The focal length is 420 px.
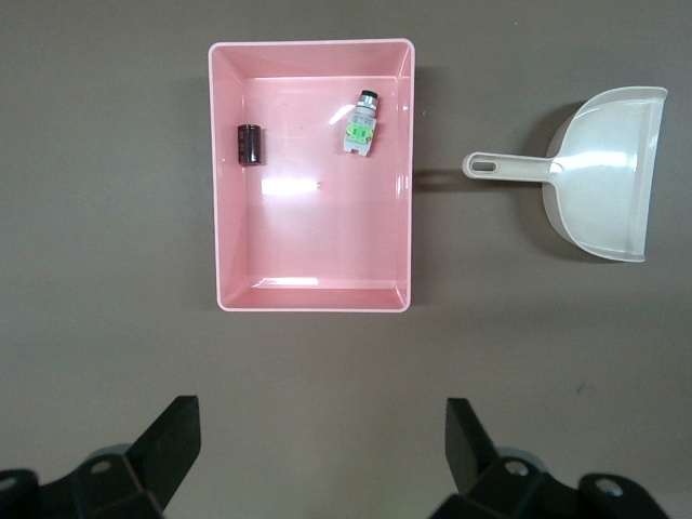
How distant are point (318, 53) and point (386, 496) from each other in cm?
64.7

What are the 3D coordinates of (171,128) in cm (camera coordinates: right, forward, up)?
(-25.5, 59.8, 19.5)

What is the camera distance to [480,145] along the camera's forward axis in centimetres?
58.9

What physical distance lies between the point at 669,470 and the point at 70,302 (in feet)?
3.117

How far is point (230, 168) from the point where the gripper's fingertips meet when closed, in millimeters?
455

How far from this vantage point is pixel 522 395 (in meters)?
0.630

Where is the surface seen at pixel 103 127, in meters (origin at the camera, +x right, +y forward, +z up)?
(-0.355, 0.600, 0.198)

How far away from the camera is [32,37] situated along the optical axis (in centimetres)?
58.8

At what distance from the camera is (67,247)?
0.622 metres

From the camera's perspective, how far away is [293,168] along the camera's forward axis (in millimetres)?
599

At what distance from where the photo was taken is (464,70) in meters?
0.578

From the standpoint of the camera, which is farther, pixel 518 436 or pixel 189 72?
pixel 518 436

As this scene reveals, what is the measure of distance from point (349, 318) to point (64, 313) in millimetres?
436

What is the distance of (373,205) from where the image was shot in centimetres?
60.3

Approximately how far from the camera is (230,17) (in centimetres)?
57.8

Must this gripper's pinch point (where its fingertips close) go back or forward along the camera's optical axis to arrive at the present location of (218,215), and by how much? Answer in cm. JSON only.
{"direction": "forward", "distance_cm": 35.4}

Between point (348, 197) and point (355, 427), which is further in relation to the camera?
point (355, 427)

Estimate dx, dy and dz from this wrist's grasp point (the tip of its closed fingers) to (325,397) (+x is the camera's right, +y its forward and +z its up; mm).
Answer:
(-25, 474, -141)

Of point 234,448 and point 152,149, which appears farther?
point 234,448

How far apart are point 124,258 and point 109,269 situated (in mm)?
29

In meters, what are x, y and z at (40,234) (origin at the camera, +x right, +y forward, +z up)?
(-0.461, 0.620, 0.045)

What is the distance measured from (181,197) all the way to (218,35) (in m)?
0.233

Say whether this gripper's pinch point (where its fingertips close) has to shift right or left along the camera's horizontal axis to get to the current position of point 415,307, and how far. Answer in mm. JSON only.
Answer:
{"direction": "right", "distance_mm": 108}

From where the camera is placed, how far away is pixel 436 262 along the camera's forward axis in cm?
61.0
